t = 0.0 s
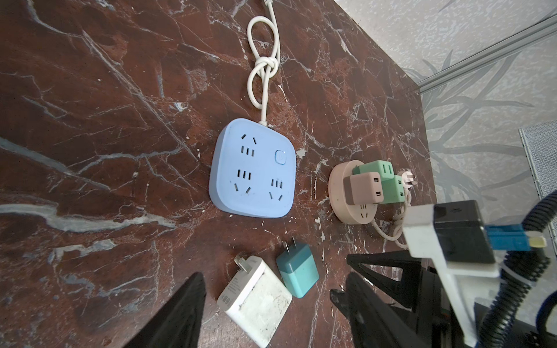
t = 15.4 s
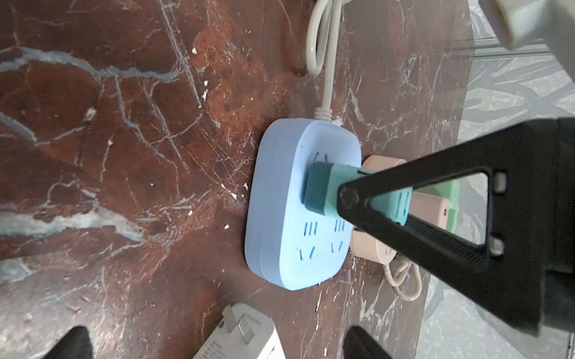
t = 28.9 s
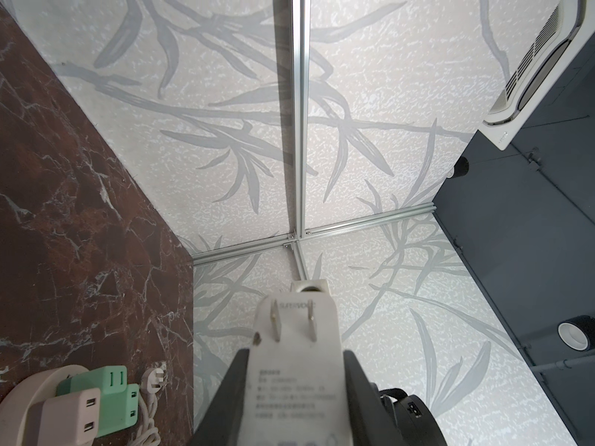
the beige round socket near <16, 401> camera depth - 234 millimetres
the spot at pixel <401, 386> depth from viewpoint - 706 millimetres
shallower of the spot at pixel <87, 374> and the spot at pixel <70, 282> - the spot at pixel <87, 374>
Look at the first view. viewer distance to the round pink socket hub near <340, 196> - 303 millimetres
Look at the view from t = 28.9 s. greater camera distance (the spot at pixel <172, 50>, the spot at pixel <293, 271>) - the spot at pixel <293, 271>
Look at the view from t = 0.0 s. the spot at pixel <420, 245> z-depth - 142 millimetres
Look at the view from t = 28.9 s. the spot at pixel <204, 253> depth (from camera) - 900 millimetres
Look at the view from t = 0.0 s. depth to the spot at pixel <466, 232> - 122 millimetres
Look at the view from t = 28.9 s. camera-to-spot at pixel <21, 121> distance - 311 millimetres
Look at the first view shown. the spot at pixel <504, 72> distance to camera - 572 millimetres
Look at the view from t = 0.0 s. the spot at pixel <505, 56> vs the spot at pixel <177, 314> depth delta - 505 millimetres
